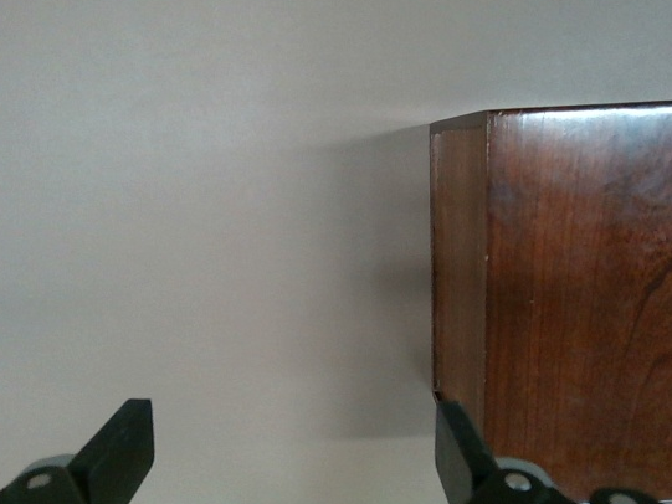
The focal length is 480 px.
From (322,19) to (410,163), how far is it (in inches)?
7.61

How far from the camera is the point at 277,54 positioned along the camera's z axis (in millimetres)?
548

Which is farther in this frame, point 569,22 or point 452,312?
point 569,22

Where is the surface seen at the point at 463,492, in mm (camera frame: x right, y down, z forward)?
(33, 62, 124)

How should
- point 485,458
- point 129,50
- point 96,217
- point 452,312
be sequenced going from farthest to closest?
point 96,217
point 129,50
point 452,312
point 485,458

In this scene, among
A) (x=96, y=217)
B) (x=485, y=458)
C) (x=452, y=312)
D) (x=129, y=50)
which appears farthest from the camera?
(x=96, y=217)

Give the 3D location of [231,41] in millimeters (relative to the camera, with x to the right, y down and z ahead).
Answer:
(-120, -242, 544)

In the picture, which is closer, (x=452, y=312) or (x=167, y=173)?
(x=452, y=312)

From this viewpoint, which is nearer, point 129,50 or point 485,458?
point 485,458

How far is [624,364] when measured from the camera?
1.327 feet

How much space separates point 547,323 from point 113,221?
0.493 meters

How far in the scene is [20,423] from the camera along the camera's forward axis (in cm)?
63.7

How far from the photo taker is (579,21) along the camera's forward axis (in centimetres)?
54.7

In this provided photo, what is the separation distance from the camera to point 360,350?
0.623 metres

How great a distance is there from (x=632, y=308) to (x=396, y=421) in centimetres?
34.6

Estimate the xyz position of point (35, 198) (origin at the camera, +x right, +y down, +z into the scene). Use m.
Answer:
(-0.369, -0.066, 0.576)

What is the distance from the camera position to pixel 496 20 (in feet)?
1.788

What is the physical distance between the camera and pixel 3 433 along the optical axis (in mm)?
639

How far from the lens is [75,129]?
22.07 inches

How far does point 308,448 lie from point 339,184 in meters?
0.356

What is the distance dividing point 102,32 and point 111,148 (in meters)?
0.131

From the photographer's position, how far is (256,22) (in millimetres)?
541

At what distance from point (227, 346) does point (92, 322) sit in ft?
0.580
